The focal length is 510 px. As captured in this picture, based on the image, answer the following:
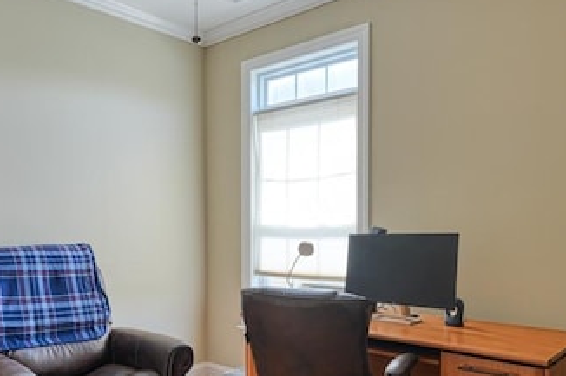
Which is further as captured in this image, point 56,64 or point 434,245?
point 56,64

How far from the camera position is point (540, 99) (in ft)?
8.75

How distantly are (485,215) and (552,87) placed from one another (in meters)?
0.69

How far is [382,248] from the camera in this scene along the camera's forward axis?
2683 millimetres

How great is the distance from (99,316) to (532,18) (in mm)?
2818

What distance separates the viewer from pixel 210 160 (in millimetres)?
4194

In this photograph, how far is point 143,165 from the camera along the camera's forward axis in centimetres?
375

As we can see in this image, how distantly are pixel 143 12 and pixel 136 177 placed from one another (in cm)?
119

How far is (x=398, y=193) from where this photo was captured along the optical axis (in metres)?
3.12

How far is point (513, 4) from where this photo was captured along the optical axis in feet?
9.16

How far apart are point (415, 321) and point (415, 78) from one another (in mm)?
1406

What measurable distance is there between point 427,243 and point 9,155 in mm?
2425

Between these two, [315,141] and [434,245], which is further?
[315,141]

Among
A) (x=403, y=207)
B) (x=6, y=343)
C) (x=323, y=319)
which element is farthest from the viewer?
(x=403, y=207)

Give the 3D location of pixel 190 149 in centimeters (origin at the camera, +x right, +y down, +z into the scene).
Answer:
(-75, -29, 411)

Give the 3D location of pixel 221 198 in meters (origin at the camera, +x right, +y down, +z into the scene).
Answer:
(-0.50, 0.09, 4.11)

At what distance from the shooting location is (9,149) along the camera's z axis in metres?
3.01

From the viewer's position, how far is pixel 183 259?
157 inches

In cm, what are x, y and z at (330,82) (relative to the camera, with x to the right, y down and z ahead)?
(31, -70, 359)

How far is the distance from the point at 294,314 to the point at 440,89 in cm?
174

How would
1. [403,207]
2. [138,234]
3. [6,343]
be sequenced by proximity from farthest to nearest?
1. [138,234]
2. [403,207]
3. [6,343]

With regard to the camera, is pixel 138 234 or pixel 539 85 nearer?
pixel 539 85

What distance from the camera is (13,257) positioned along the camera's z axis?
8.73ft
